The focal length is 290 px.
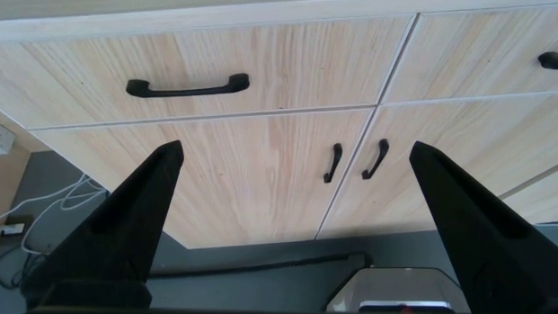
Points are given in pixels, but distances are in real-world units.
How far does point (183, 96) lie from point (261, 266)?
810 mm

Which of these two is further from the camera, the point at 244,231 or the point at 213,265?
the point at 213,265

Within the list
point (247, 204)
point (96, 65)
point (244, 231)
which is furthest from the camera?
point (244, 231)

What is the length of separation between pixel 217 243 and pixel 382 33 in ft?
2.631

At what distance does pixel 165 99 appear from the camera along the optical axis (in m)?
0.343

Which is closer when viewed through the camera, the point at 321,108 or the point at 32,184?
the point at 321,108

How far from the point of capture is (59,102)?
0.334 m

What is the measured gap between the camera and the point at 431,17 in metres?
0.276

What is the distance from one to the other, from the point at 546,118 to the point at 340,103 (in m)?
0.329

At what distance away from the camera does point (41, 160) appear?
115.5 centimetres

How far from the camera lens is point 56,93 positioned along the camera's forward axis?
1.057 ft

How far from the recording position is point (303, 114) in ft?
1.274

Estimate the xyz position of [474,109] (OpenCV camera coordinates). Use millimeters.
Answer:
(266, -64, 411)

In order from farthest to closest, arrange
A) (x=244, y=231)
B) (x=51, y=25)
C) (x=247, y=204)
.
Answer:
(x=244, y=231)
(x=247, y=204)
(x=51, y=25)

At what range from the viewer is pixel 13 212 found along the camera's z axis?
3.500 feet

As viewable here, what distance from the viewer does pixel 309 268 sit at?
100.2 cm

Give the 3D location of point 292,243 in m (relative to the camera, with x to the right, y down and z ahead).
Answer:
(0.048, 0.298, 1.041)

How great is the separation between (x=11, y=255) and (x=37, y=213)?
0.148 meters

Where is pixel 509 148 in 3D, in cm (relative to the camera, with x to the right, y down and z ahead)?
(40.2, -1.4, 52.8)

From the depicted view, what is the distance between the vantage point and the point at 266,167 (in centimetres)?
51.2

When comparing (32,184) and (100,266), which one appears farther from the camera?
(32,184)

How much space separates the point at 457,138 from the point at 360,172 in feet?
0.538

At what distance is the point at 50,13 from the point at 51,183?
1.105 meters
